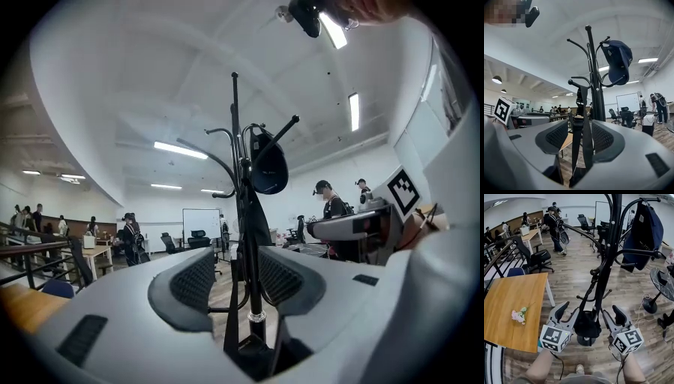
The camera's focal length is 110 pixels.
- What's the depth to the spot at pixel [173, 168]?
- 4.01 meters
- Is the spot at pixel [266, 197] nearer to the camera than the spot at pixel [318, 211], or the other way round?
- the spot at pixel [318, 211]
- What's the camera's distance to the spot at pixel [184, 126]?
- 2.46 meters
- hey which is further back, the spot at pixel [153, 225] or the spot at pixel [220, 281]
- the spot at pixel [153, 225]
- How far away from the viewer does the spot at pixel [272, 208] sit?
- 4.74 meters
